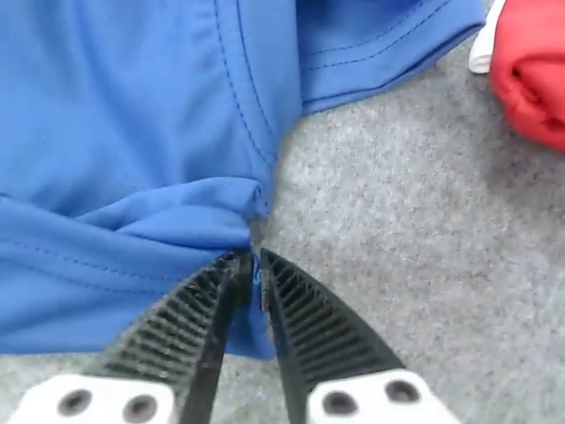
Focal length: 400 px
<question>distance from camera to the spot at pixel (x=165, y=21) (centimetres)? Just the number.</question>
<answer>12.2</answer>
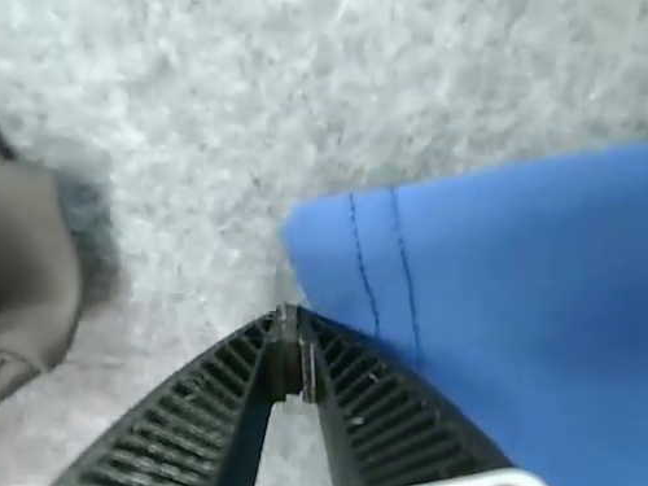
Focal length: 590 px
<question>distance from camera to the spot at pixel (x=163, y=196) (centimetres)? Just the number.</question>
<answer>11.1</answer>
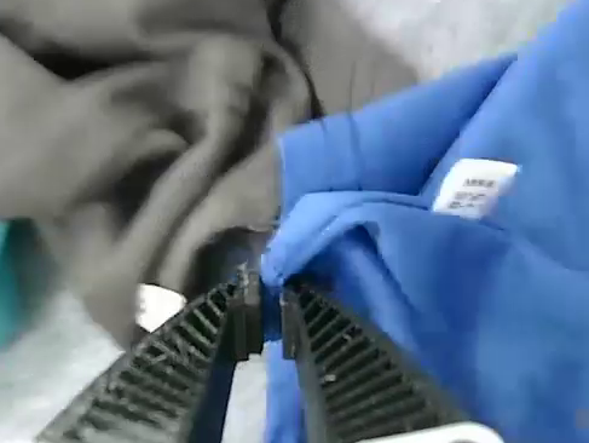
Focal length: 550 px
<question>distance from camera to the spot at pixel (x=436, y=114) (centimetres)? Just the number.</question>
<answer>12.7</answer>
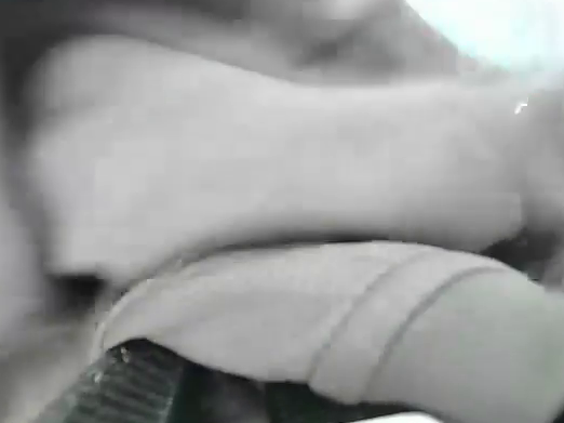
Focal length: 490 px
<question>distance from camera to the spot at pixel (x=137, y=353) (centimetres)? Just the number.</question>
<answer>10.8</answer>
